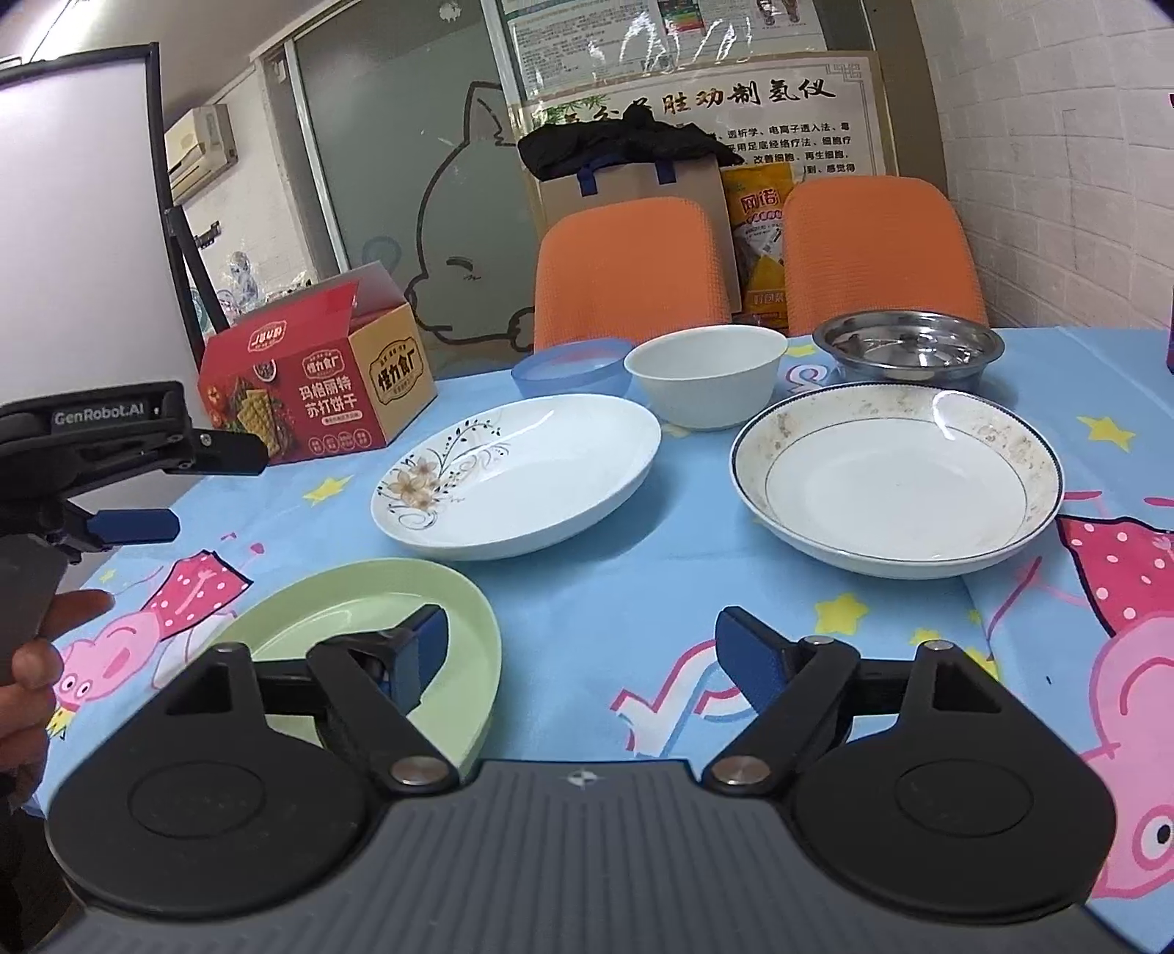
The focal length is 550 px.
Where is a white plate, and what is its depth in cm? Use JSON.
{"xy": [515, 478], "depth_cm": 35.6}
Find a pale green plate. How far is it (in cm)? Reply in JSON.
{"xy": [373, 594], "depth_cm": 25.9}
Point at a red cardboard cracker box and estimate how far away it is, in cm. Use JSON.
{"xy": [323, 372], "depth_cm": 43.9}
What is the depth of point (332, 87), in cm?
126.7
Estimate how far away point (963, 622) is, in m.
0.171
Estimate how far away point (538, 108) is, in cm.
118.2
